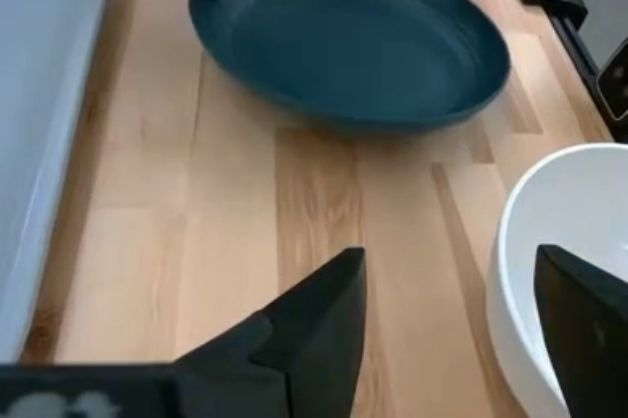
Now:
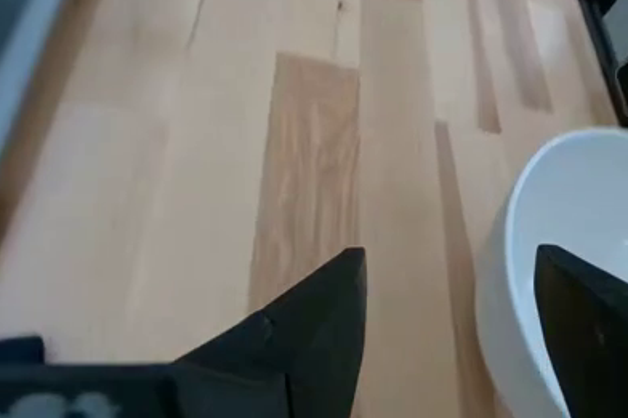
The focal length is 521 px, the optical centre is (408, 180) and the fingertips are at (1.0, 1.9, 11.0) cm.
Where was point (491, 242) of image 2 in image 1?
[492, 263]
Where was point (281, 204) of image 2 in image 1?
[298, 264]
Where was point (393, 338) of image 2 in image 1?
[421, 371]
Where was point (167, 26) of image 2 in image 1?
[170, 123]
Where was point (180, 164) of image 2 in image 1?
[201, 246]
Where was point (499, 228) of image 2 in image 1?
[495, 245]
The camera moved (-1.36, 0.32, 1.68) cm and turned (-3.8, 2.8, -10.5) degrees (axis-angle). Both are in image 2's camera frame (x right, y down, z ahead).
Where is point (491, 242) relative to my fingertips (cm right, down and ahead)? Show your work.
Match in image 1: (492, 263)
Lens distortion: small
With the camera's turn undone = (492, 263) rotated by (3.8, -2.8, 10.5) degrees = (452, 239)
Shift in x = 452 - 491 = -39 px
Pixels from centre = 452 - 408 = 44 px
Depth = (focal length * move right - pixels from centre * move ahead) / shift = (521 * (-1.36) - 44 * 1.68) / (-39) = (-708.56 - 73.92) / (-39) = -782.48 / (-39) = 20.1 cm
Right of the camera = (x - centre x) * depth / focal length = (491 - 408) * 20.1 / 521 = 3.2 cm
Down from the camera = (y - centre y) * depth / focal length = (242 - 180) * 20.1 / 521 = 2.4 cm
From the fingertips = (right, down, depth) - fingertips = (3.2, 2.4, 20.1) - (1.0, 1.9, 11.0) = (2.2, 0.5, 9.1) cm
Would the fingertips close on that exact spot? no
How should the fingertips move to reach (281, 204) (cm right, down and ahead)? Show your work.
Match in image 1: (298, 264)
Lens distortion: small
With the camera's turn undone = (298, 264) rotated by (3.8, -2.8, 10.5) degrees = (262, 206)
Shift in x = 262 - 281 = -19 px
Pixels from centre = 262 - 408 = -146 px
Depth = (focal length * move right - pixels from centre * move ahead) / shift = (521 * (-1.36) - (-146) * 1.68) / (-19) = (-708.56 - (-245.28)) / (-19) = -463.28 / (-19) = 24.4 cm
Right of the camera = (x - centre x) * depth / focal length = (281 - 408) * 24.4 / 521 = -5.9 cm
Down from the camera = (y - centre y) * depth / focal length = (204 - 180) * 24.4 / 521 = 1.1 cm
From the fingertips = (right, down, depth) - fingertips = (-5.9, 1.1, 24.4) - (1.0, 1.9, 11.0) = (-6.9, -0.8, 13.4) cm
Would the fingertips close on that exact spot? no
